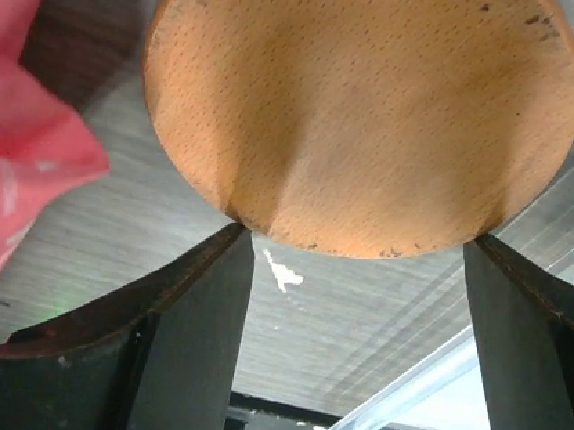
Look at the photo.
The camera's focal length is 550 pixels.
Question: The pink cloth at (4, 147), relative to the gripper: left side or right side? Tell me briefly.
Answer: Should be left.

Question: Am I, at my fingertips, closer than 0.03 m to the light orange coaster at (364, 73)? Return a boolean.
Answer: False

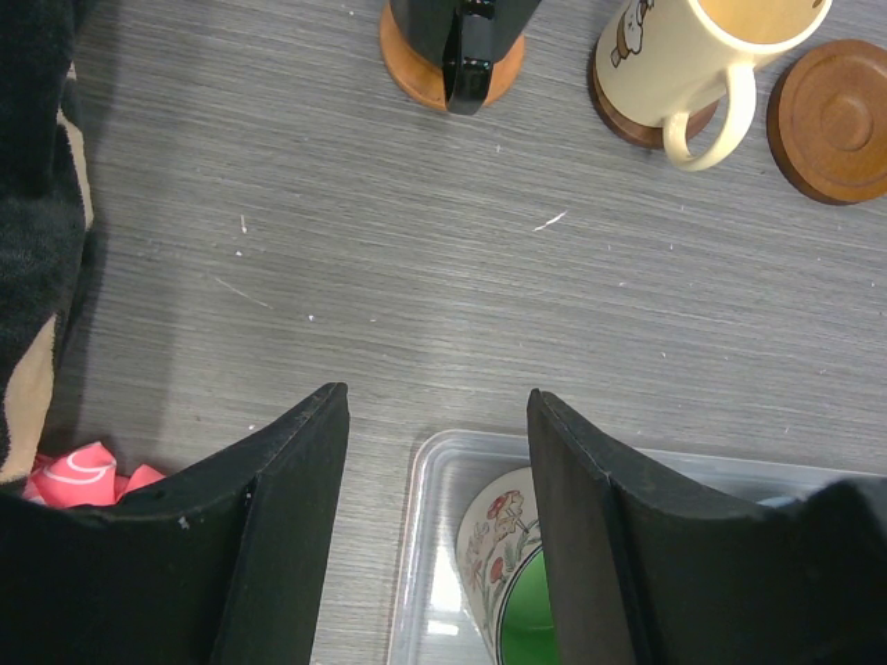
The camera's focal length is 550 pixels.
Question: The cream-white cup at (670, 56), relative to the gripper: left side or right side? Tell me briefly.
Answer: Should be right.

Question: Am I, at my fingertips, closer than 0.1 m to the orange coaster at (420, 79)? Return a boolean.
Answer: False

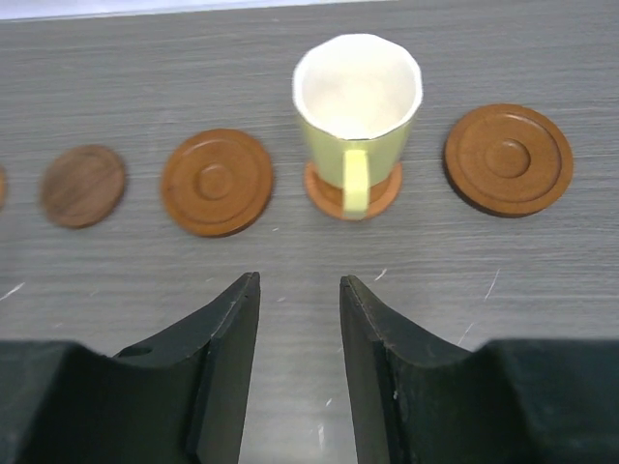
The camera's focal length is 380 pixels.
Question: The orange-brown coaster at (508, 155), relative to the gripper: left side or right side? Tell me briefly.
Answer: Should be right.

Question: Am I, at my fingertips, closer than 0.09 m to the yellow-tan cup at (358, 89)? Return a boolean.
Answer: False

